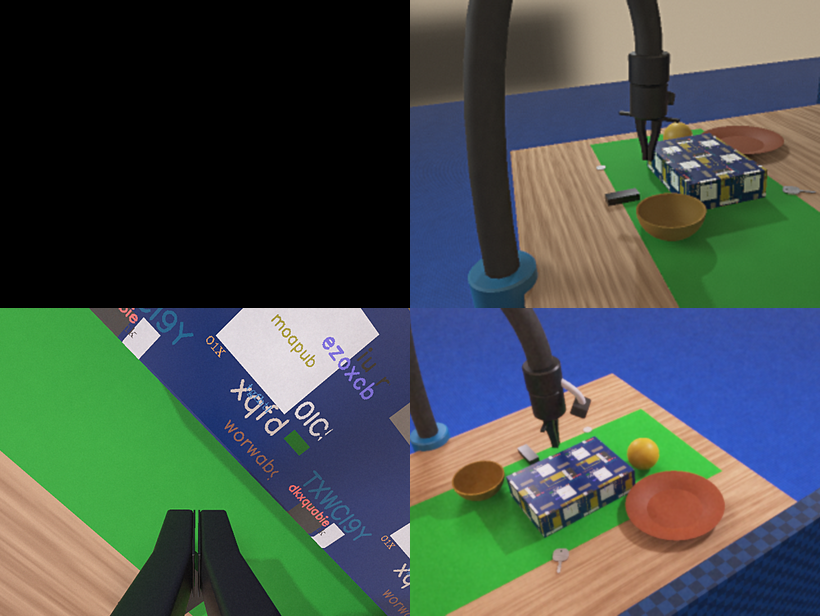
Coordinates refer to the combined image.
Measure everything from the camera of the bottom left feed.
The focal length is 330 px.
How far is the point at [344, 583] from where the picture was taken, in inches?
Roughly 7.1 inches from the viewpoint.
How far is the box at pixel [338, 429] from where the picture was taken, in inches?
Roughly 3.6 inches from the viewpoint.
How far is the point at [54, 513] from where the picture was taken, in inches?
Roughly 6.6 inches from the viewpoint.
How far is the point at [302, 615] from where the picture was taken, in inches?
Roughly 7.5 inches from the viewpoint.
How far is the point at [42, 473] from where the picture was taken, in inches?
Roughly 6.2 inches from the viewpoint.
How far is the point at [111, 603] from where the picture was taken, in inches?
Roughly 7.5 inches from the viewpoint.
